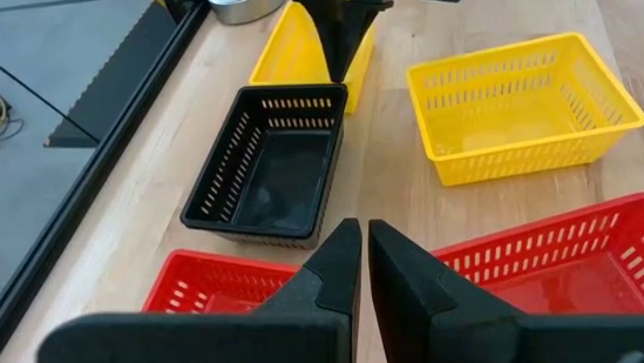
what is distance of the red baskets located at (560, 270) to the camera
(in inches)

10.6 inches

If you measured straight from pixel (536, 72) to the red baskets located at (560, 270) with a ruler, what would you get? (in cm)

18.4 centimetres

